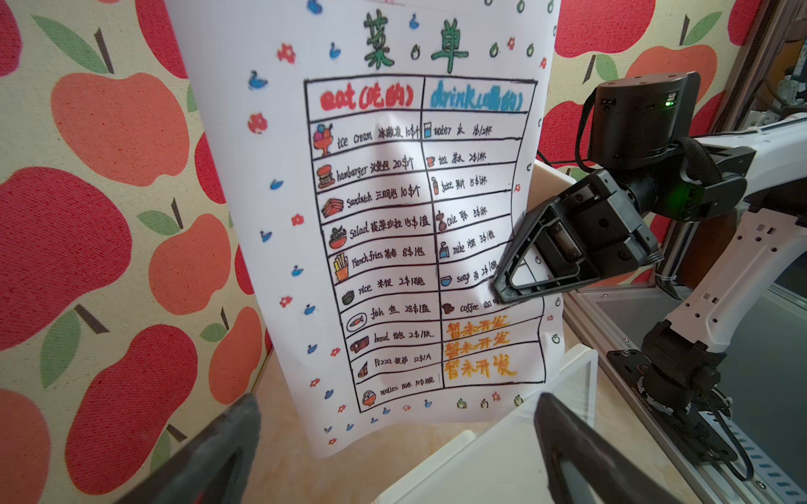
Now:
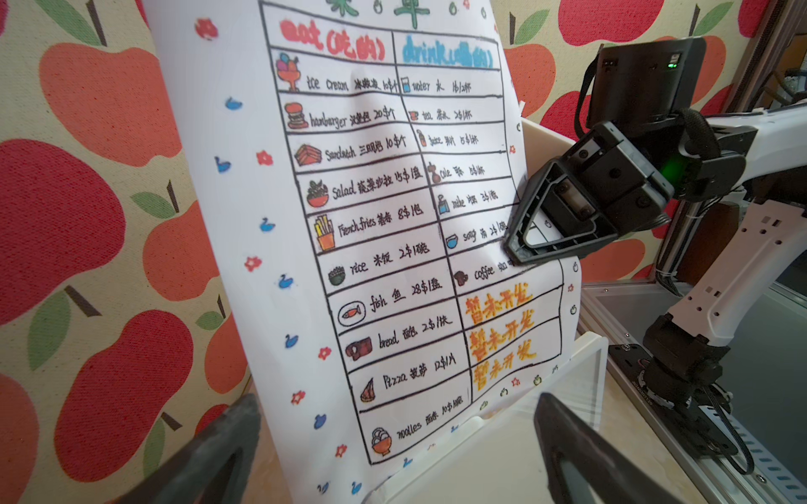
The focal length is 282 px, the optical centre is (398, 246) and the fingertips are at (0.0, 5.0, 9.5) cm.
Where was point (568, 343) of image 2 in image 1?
[553, 363]
